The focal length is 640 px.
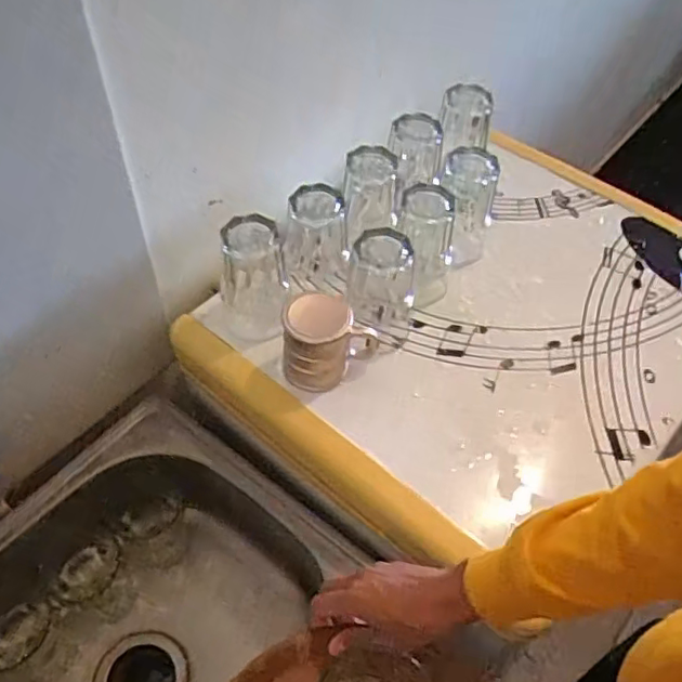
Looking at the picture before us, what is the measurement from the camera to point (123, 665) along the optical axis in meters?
0.735

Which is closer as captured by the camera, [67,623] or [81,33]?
[81,33]

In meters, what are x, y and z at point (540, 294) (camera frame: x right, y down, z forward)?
(0.250, -0.057, 0.809)

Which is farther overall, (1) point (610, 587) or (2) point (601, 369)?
(2) point (601, 369)

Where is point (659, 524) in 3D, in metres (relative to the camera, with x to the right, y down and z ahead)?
(0.208, 0.120, 0.418)

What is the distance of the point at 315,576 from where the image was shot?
2.326 ft

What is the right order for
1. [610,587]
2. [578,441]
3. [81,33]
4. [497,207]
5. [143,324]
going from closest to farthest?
1. [610,587]
2. [81,33]
3. [578,441]
4. [143,324]
5. [497,207]

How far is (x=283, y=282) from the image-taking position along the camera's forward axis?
2.446 ft

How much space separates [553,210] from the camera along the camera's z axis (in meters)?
0.915

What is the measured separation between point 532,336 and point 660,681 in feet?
1.300

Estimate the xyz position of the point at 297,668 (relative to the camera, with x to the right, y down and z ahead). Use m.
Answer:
(-0.038, 0.284, 0.544)

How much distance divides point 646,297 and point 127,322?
64.4 centimetres

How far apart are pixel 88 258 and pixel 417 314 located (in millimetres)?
378

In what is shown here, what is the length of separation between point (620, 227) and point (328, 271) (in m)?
0.413

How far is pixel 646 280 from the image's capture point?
2.736ft

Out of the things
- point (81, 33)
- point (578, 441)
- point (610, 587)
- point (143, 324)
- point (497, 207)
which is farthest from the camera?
point (497, 207)

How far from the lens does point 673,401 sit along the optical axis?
2.376 feet

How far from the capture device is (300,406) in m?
0.700

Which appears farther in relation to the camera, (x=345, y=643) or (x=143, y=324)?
(x=143, y=324)

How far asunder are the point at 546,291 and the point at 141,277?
19.37 inches

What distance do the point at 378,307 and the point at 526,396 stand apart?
0.196 metres

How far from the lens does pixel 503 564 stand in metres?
0.467

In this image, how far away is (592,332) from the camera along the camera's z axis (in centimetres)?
77.6
